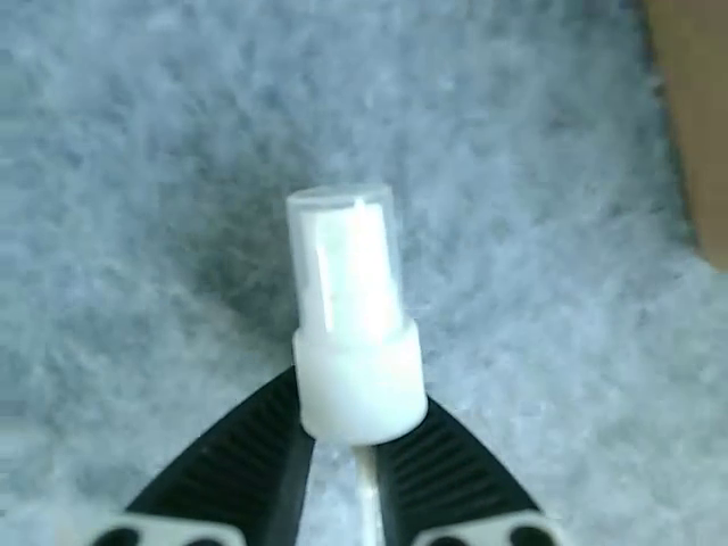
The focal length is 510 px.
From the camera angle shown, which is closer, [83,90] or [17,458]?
[83,90]

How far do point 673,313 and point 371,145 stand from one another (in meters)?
0.091

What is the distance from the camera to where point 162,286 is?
4.36 inches

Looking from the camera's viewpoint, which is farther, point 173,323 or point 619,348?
point 619,348

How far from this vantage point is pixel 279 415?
0.312 feet

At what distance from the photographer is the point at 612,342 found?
0.134 metres

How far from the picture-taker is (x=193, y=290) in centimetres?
11.2

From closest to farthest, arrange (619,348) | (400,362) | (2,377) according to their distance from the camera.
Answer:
1. (400,362)
2. (2,377)
3. (619,348)

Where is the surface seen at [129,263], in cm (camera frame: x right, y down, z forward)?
(-5.2, -0.2, 10.8)

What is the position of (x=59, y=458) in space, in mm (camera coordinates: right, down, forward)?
(-75, 44, 122)

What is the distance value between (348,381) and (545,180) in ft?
0.210

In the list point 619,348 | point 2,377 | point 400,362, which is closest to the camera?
point 400,362

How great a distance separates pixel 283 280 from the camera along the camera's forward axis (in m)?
0.114

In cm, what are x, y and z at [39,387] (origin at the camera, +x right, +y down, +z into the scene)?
(-7.6, 2.5, 11.5)

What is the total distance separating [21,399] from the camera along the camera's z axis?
0.378 ft

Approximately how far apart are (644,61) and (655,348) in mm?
73

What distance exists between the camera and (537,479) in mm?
148

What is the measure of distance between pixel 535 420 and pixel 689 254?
5.8 centimetres

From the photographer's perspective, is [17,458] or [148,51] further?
[17,458]

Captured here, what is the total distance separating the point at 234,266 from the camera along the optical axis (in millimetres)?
112

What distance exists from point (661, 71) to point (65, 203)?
0.405ft

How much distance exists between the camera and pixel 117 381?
4.62 inches

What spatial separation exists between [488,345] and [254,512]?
2.84 inches
